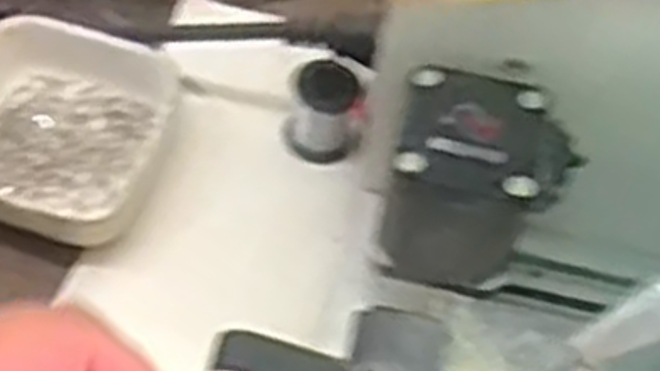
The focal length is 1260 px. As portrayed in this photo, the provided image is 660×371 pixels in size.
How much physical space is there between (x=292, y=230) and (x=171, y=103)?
0.067m

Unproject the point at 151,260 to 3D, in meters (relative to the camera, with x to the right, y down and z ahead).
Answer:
(-0.066, 0.028, 0.463)

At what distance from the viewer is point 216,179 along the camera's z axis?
484 millimetres

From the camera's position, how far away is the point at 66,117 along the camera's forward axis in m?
0.495

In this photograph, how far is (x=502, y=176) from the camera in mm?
368

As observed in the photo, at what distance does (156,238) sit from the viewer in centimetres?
46.6

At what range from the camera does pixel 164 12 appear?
534 mm

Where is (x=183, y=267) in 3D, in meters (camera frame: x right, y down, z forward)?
(-0.054, 0.030, 0.464)

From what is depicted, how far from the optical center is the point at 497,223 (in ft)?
1.233

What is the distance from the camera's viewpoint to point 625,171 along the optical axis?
1.382ft

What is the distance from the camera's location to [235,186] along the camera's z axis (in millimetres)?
484

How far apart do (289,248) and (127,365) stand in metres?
0.216

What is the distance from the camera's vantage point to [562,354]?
41.6cm

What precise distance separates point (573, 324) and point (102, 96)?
0.205 m

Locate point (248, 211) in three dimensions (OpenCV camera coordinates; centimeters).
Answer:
(-3.1, 1.0, 48.1)
